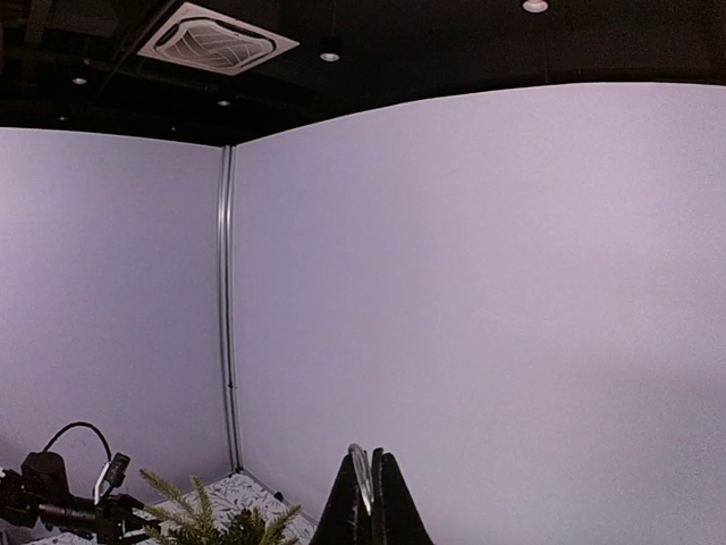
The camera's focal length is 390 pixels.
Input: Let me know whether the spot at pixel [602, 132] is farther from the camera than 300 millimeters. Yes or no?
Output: yes
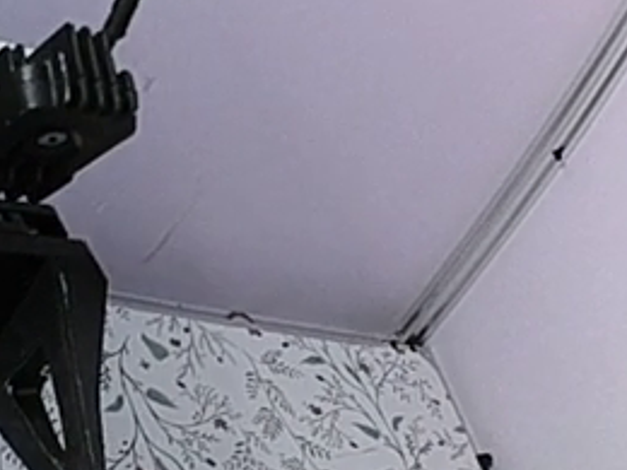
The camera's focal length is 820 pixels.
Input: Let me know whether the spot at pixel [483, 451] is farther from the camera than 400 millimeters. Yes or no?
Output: yes
